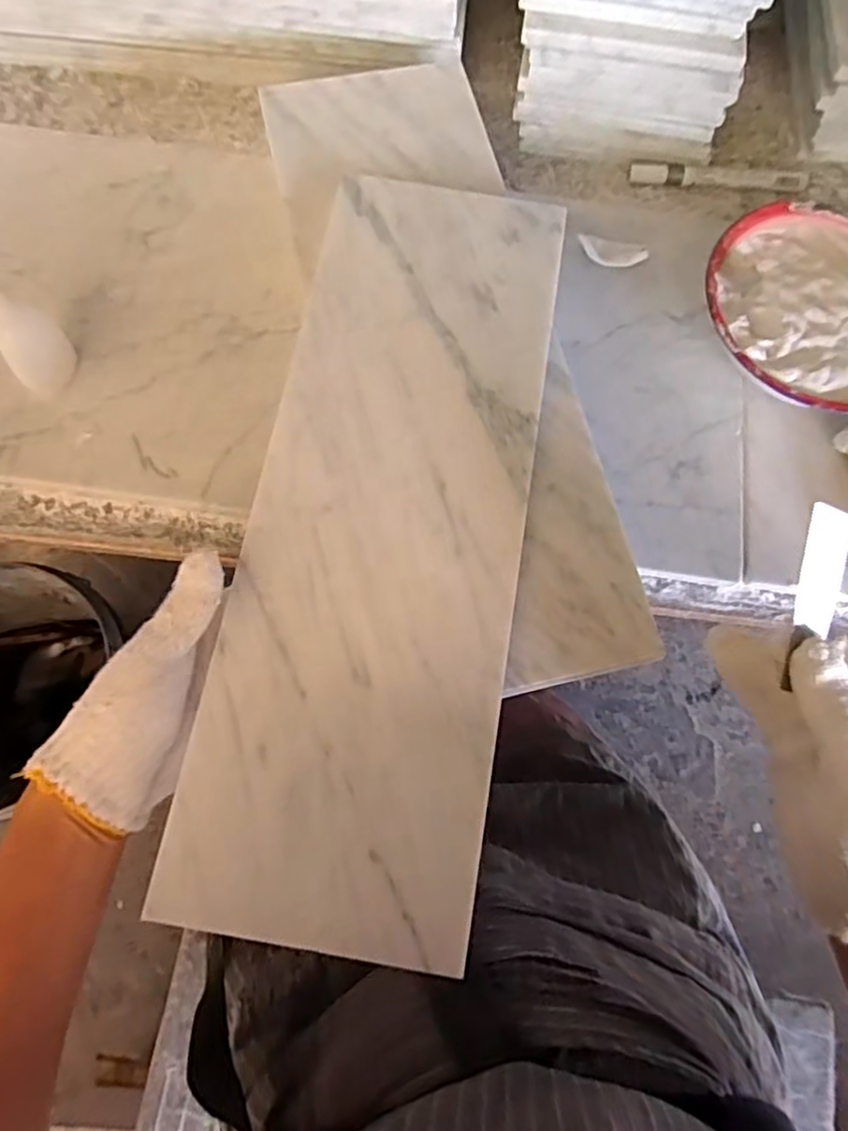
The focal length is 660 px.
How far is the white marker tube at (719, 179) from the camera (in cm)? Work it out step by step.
Edge pixels: (629, 173), (808, 183)
Actual size ~ 14.9 cm
Size in pixels = sqrt((808 - 629)**2 + (183 - 173)**2) = 179 px
Depth = focal length * actual size / size in pixels = 660 * 14.9 / 179 = 54.9 cm
